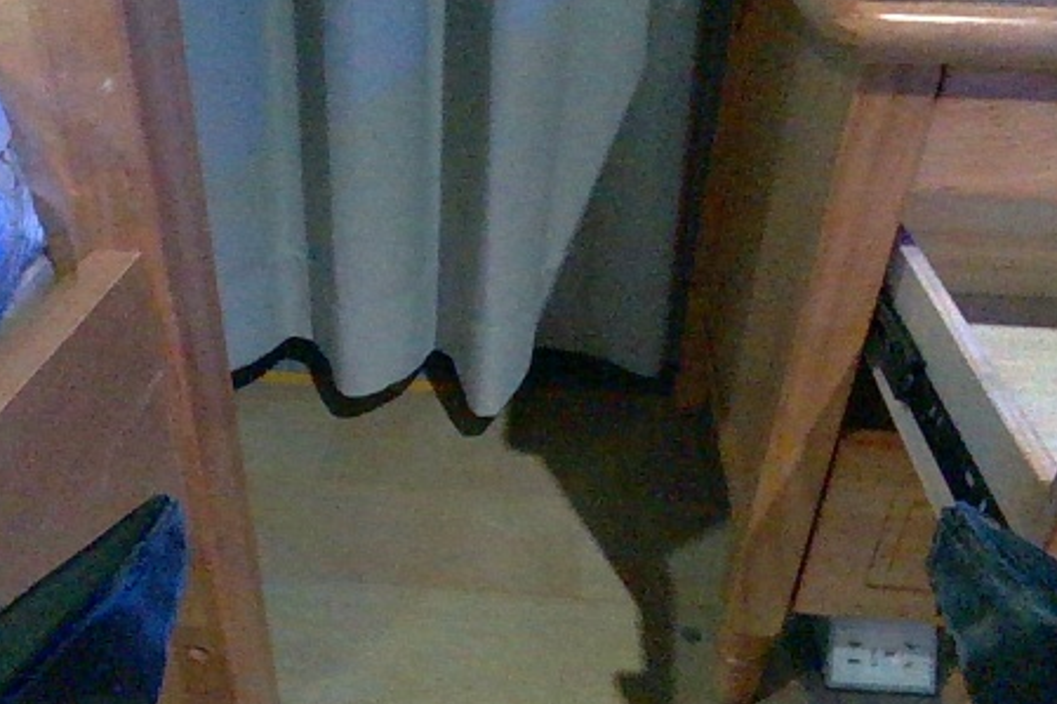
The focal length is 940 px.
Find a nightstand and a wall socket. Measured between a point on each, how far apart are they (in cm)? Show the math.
Nightstand: pixel (825, 234), depth ≈ 46.2 cm
Wall socket: pixel (881, 655), depth ≈ 68.5 cm
Offset in the image plane ≈ 31.1 cm
Depth offset = 68.5 - 46.2 = 22.3 cm
Total distance = √(offset in the image plane² + depth offset²) = √(31.1² + 22.3²) = 38.3 cm
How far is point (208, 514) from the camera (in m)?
0.49
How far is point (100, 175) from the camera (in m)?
0.39
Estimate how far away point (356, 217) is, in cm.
81.4
